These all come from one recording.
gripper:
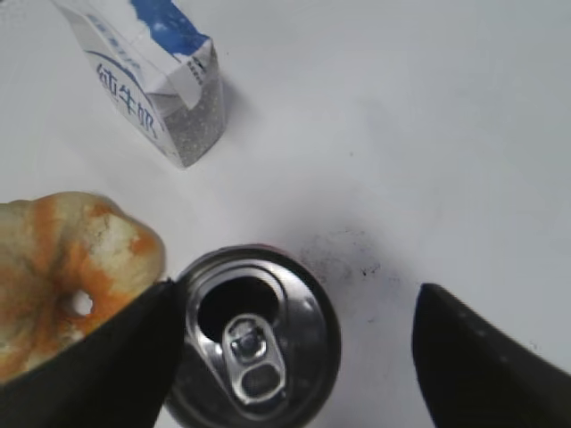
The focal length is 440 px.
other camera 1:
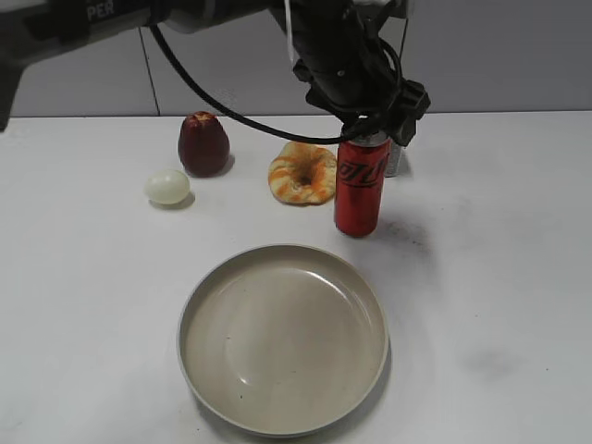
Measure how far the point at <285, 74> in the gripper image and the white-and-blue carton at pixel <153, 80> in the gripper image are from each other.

Roughly 14 cm.

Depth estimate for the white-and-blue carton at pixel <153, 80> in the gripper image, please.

Roughly 19 cm.

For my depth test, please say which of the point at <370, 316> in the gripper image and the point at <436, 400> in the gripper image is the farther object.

The point at <370, 316> in the gripper image.

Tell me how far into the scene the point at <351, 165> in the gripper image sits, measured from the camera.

Roughly 30 cm.

